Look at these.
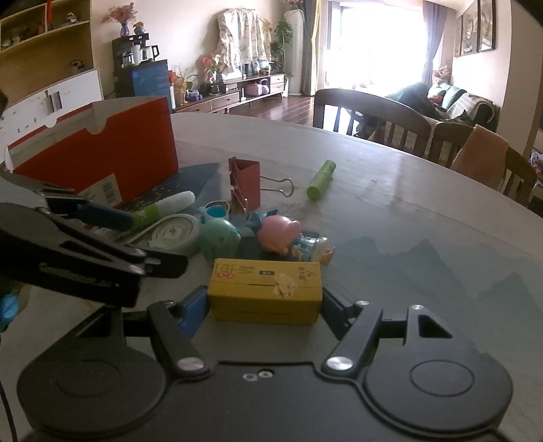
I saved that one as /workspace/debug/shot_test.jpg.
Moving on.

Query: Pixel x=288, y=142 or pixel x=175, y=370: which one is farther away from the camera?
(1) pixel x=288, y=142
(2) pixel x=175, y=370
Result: 1
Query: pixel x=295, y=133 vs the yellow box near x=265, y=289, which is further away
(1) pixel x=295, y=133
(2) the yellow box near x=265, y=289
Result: 1
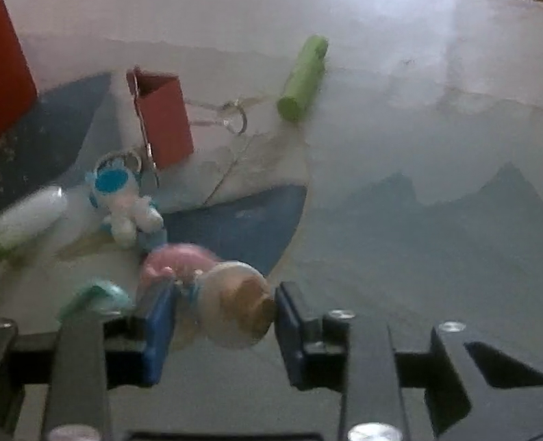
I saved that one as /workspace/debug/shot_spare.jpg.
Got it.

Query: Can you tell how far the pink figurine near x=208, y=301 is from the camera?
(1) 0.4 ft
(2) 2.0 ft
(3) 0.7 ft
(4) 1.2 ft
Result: 1
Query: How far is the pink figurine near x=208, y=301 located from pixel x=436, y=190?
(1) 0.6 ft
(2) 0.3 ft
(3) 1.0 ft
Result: 1
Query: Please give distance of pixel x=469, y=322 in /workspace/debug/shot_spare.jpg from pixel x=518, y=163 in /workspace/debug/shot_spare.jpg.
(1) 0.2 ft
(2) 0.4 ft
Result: 2
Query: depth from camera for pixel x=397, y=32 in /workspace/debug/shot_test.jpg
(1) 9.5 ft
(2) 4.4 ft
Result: 1
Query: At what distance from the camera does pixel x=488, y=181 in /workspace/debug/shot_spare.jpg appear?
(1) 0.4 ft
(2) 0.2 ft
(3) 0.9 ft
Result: 3
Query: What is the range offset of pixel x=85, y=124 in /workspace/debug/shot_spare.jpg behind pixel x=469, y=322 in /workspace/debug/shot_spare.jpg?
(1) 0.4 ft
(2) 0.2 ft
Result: 1
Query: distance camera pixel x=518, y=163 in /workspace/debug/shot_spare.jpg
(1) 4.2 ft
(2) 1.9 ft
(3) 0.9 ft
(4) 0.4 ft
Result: 3
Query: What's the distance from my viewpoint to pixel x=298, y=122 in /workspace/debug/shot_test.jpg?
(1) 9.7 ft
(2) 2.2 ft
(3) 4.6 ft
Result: 1
